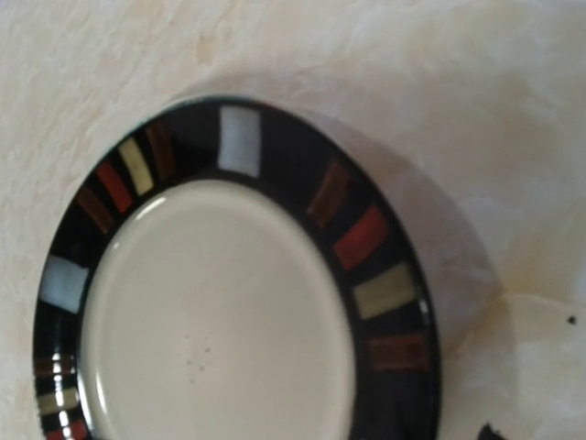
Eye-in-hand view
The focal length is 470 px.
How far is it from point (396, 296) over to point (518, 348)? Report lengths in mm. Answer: 58
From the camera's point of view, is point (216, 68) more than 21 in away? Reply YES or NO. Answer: NO.
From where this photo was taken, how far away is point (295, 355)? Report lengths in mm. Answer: 176
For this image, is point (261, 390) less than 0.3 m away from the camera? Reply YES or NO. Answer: YES.
